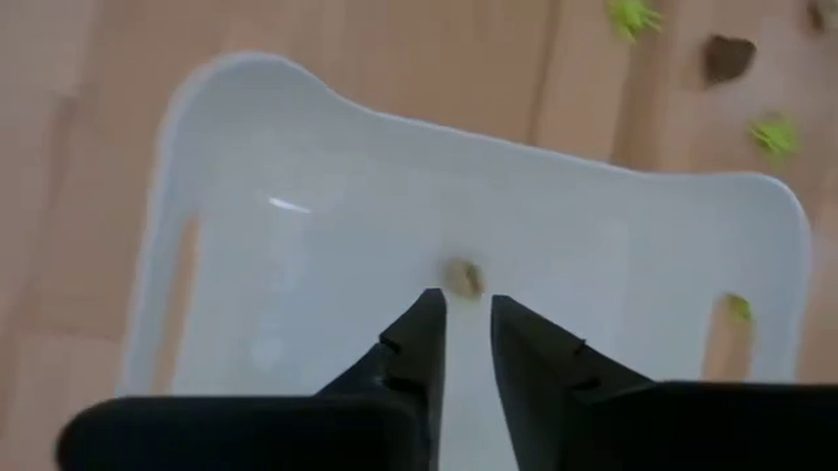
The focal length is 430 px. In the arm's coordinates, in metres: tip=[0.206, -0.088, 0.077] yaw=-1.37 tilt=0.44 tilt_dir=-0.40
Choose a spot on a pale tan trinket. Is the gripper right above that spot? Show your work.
Pale tan trinket: at (461, 276)
Going straight down, the gripper lands at: (396, 285)
Offset right in the picture ≈ 0.030 m
Offset up in the picture ≈ 0.003 m
Picture right, in the arm's axes = (cos(yaw), sin(yaw)) = (cos(-1.37), sin(-1.37)) = (0.199, -0.980)
Picture up, in the arm's axes = (-sin(yaw), cos(yaw)) = (0.980, 0.199)
Move = offset right × picture right + offset up × picture up = 0.030 × (0.199, -0.980) + 0.003 × (0.980, 0.199) = (0.009, -0.029) m
Goal = tip + move = (0.206, -0.088) + (0.009, -0.029) = (0.215, -0.117) m
Distance to move = √(0.009² + (-0.029)²) = 0.030 m
Lined up (within 0.02 m)? 0.030 ≥ 0.02, so no
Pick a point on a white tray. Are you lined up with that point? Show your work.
White tray: at (262, 156)
Going straight down, the gripper lands at: (396, 285)
Offset right in the picture ≈ -0.057 m
Offset up in the picture ≈ 0.055 m
Picture right, in the arm's axes = (cos(yaw), sin(yaw)) = (cos(-1.37), sin(-1.37)) = (0.199, -0.980)
Picture up, in the arm's axes = (-sin(yaw), cos(yaw)) = (0.980, 0.199)
Move = offset right × picture right + offset up × picture up = -0.057 × (0.199, -0.980) + 0.055 × (0.980, 0.199) = (0.043, 0.067) m
Goal = tip + move = (0.206, -0.088) + (0.043, 0.067) = (0.249, -0.021) m
Distance to move = √(0.043² + 0.067²) = 0.080 m
Lined up (within 0.02 m)? 0.080 ≥ 0.02, so no
